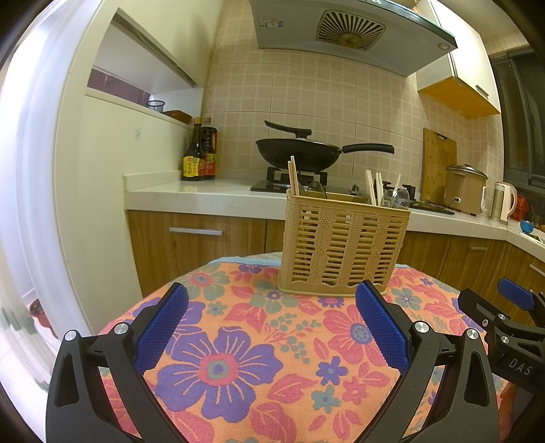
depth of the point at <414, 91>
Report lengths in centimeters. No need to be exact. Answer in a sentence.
Along the camera's viewing axis, the point at <414, 91> is 86cm out.

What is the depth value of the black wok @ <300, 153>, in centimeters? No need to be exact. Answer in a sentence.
The black wok @ <300, 153> has a depth from the camera of 64cm.

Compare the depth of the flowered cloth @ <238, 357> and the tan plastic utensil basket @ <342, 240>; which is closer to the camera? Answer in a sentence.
Measured from the camera, the closer of the flowered cloth @ <238, 357> and the tan plastic utensil basket @ <342, 240> is the flowered cloth.

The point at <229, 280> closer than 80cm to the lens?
Yes.

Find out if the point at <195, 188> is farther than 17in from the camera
Yes.

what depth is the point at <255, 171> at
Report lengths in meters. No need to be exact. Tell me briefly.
From the lens, the point at <255, 171> is about 1.03m away.

